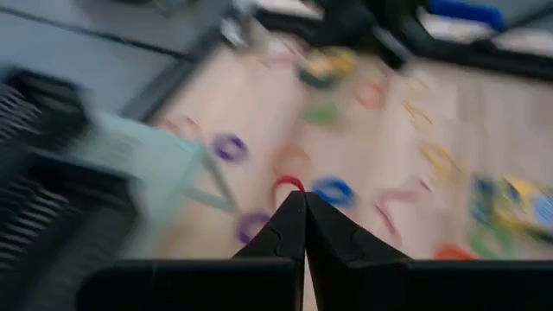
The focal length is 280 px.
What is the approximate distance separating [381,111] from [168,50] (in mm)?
2166

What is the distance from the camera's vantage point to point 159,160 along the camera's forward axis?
28.9 cm

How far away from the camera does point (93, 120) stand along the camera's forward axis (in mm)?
308

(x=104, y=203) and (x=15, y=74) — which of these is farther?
(x=15, y=74)

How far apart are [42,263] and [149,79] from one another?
2.055 meters

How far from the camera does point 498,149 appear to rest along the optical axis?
46.1 cm

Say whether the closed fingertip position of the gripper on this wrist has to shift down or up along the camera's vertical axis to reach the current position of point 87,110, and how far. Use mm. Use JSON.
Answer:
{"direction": "up", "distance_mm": 70}

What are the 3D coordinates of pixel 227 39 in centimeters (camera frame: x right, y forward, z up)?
(-12.1, 66.2, 28.3)

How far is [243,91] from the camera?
572mm

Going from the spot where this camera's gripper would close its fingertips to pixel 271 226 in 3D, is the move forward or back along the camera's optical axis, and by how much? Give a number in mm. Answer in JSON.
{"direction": "back", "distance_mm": 34}

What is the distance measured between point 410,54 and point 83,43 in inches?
107.30

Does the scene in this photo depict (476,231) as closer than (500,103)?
Yes

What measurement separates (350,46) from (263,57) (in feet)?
0.651

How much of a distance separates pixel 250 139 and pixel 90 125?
0.812 feet

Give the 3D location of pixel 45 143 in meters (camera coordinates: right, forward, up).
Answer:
(-0.219, 0.260, 0.014)

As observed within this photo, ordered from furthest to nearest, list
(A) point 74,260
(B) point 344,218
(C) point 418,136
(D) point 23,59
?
(D) point 23,59
(C) point 418,136
(A) point 74,260
(B) point 344,218

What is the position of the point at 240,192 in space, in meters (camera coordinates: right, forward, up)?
(-0.059, 0.435, -0.053)

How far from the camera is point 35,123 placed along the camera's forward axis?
12.22 inches

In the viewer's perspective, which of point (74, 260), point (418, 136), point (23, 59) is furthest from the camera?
point (23, 59)

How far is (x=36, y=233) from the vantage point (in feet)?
0.797

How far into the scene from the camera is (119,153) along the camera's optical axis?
0.297 meters

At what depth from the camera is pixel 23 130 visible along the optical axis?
12.00 inches

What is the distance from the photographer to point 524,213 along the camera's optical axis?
1.212 feet

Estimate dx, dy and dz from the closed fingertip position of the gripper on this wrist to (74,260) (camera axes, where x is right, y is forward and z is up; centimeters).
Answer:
(-18.2, 12.4, -6.7)

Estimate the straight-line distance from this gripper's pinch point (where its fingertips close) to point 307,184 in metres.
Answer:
0.331

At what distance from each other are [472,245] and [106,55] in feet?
8.719

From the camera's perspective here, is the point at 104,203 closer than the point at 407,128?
Yes
